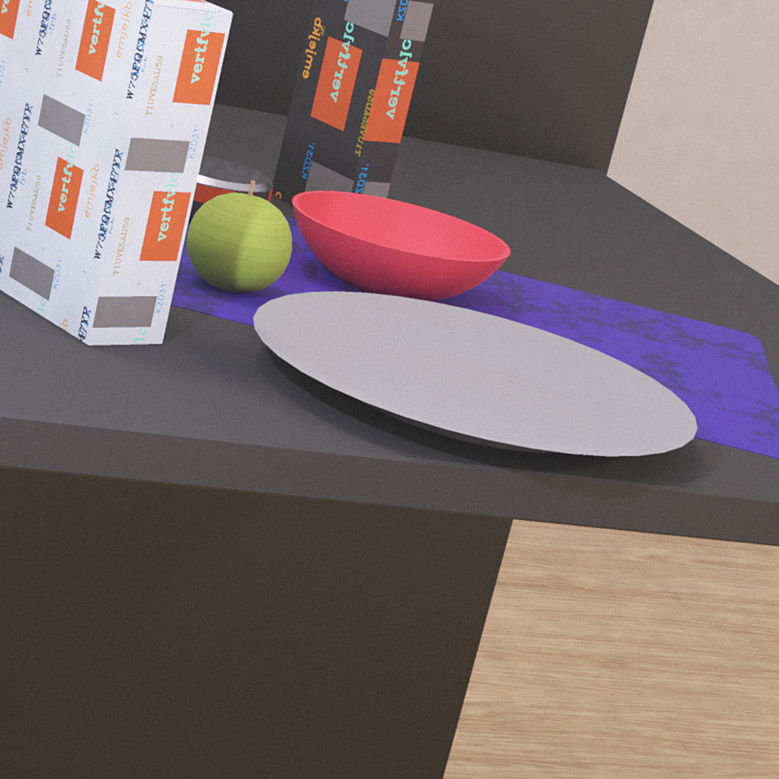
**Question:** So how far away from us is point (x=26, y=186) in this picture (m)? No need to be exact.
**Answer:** 1.2

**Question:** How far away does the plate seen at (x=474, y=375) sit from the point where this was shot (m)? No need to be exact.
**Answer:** 1.3

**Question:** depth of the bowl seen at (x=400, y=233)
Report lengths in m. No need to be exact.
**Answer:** 1.5

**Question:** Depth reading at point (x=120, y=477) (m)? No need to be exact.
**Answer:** 1.1

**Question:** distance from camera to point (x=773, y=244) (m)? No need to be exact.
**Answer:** 5.1

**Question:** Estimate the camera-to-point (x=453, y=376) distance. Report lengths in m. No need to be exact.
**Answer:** 1.3

